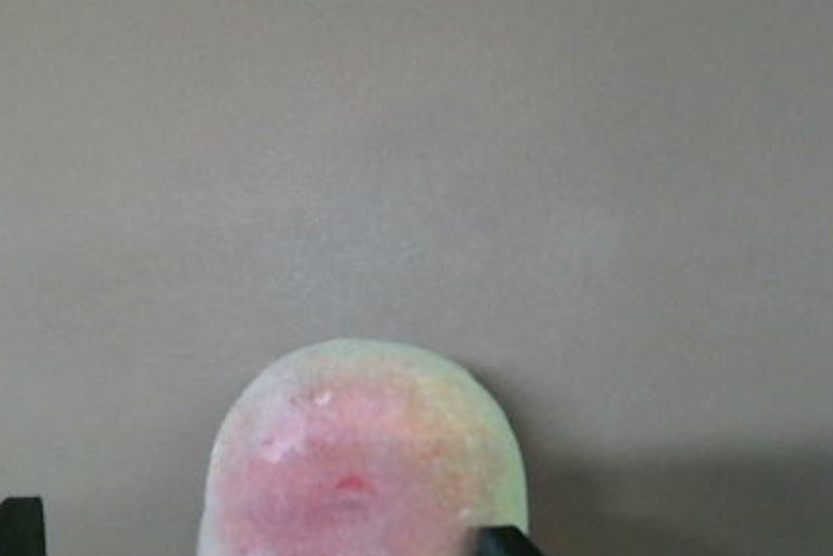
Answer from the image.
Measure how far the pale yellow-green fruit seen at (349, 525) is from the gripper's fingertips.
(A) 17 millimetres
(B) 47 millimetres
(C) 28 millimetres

C

